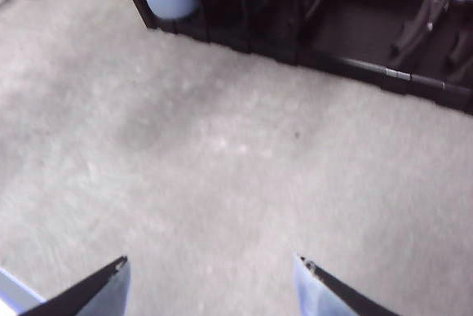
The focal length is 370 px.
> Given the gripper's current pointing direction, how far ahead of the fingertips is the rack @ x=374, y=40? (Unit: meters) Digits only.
0.299
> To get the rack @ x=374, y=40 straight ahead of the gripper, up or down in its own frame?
up
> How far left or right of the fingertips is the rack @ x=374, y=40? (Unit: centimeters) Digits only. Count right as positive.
16.2
